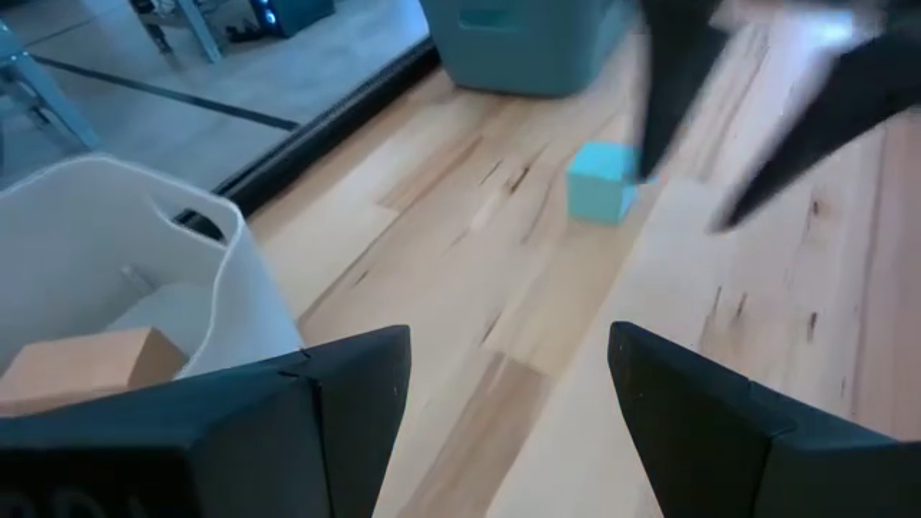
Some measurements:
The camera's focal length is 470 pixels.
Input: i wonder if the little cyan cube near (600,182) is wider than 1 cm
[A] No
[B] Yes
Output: [B]
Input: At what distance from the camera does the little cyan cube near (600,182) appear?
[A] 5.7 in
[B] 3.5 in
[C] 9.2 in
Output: [C]
